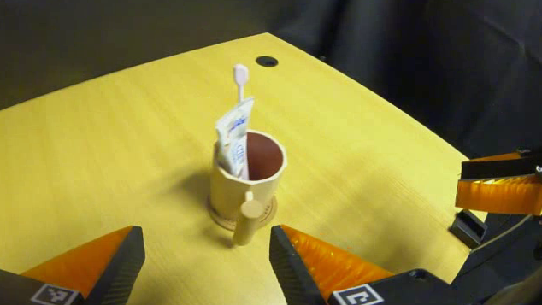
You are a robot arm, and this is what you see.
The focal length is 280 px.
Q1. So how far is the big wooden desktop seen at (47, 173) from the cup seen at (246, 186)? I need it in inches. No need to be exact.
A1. 11 in

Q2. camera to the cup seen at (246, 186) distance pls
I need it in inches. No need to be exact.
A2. 10 in

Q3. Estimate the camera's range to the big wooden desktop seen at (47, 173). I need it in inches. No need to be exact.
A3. 12 in

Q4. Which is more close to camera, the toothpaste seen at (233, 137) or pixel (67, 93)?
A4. the toothpaste seen at (233, 137)

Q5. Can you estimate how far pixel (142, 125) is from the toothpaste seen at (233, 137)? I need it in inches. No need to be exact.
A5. 10 in

